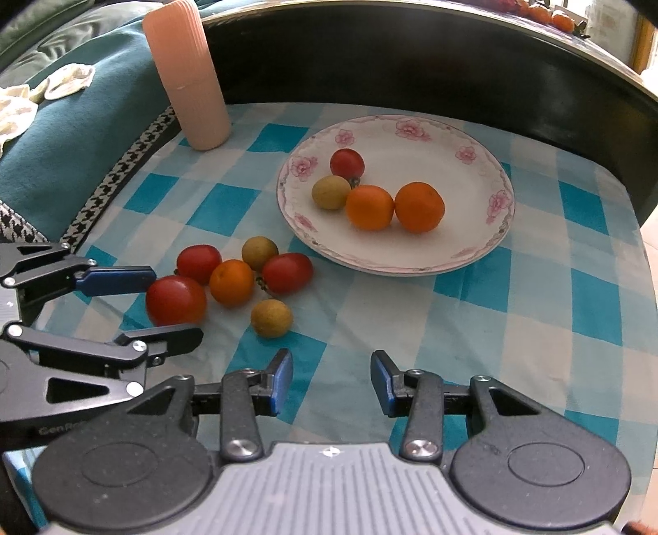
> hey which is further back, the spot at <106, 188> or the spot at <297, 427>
spot at <106, 188>
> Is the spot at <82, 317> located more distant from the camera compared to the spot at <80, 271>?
Yes
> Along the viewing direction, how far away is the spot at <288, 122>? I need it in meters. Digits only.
0.33
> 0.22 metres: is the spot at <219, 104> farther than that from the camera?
Yes
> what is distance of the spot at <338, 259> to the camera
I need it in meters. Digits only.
0.18
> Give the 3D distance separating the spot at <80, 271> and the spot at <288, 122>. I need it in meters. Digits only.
0.28
